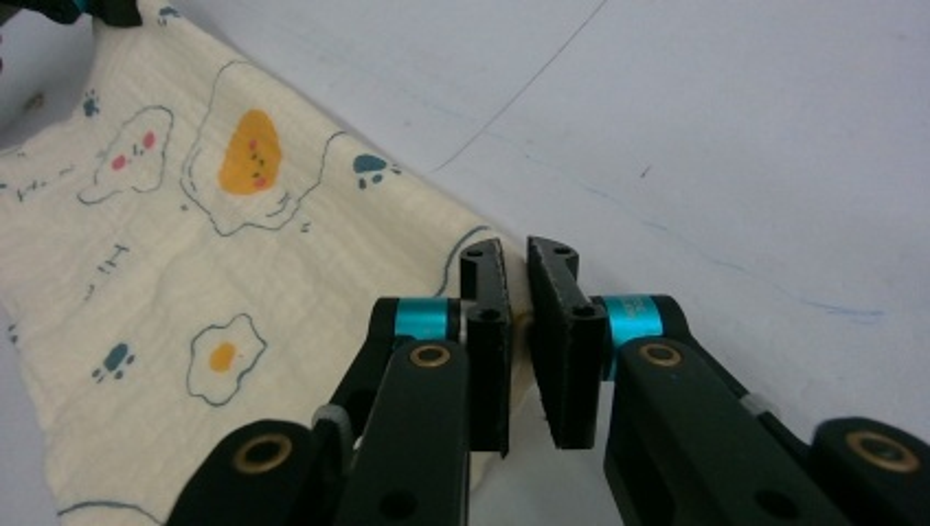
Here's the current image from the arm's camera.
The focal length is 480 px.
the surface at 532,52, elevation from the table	0.00 meters.
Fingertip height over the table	0.02 meters.
